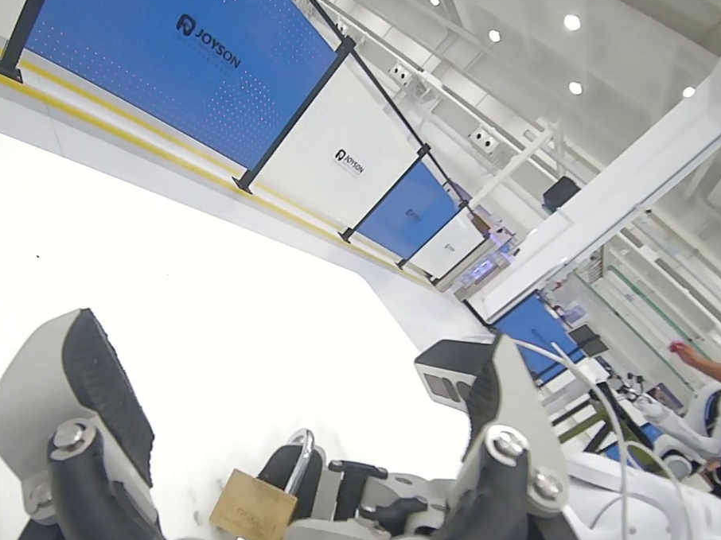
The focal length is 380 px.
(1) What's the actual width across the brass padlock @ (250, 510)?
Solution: 4.2 centimetres or so.
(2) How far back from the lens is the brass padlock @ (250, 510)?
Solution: Looks like 20.7 centimetres.
